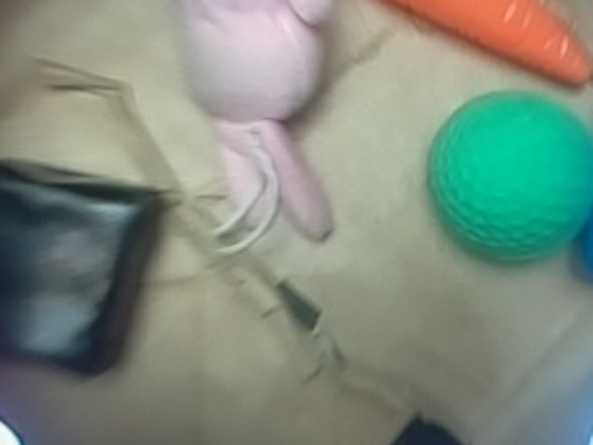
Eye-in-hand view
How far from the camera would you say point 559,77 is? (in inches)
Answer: Roughly 7.7 in.
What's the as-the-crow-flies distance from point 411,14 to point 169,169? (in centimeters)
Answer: Roughly 7.8 cm.
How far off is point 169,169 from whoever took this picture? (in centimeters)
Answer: Roughly 20.5 cm.
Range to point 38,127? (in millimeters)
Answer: Roughly 204 mm.
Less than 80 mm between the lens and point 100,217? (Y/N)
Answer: N.
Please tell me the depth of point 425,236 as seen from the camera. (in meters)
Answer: Roughly 0.205 m.
